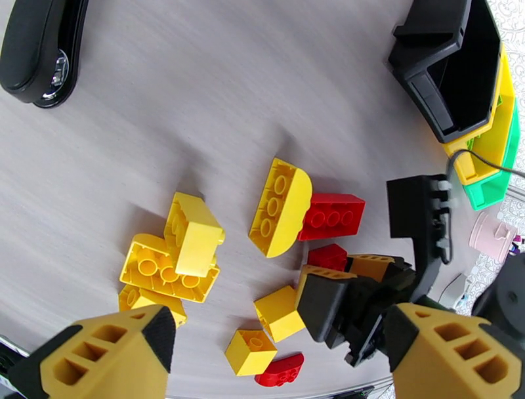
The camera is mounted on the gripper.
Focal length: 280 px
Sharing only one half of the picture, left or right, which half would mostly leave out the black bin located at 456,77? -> Left
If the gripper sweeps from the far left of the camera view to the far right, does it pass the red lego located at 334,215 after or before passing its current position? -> After
